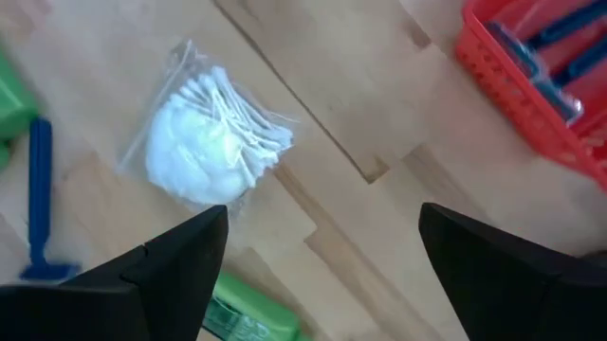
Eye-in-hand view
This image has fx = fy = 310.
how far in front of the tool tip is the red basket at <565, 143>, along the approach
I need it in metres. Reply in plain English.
The red basket at <565, 143> lies ahead of the gripper tips, along the gripper axis, by 0.040 m.
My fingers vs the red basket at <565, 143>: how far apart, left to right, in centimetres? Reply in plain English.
The sideways correction needed to align the end effector with the red basket at <565, 143> is 11.0 cm right.
